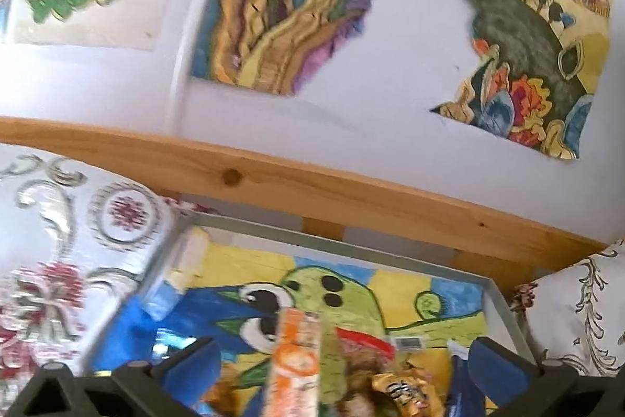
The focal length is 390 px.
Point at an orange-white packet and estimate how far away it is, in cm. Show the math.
Pixel: (292, 380)
Edges: (268, 375), (320, 377)
Size in the image = √((320 − 268)² + (377 − 375)²) = 52 px
Actual size ≈ 3.6 cm
Distance = focal length × actual size / size in the image = 390 × 3.6 / 52 = 27.0 cm
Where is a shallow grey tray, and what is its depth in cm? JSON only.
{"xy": [504, 312], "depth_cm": 39.7}
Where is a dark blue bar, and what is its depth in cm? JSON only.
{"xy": [460, 401], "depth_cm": 27.5}
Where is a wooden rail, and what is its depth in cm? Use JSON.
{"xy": [290, 185], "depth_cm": 39.6}
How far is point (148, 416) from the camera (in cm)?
6.8
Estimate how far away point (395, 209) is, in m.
0.419
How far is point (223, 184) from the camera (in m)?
0.386
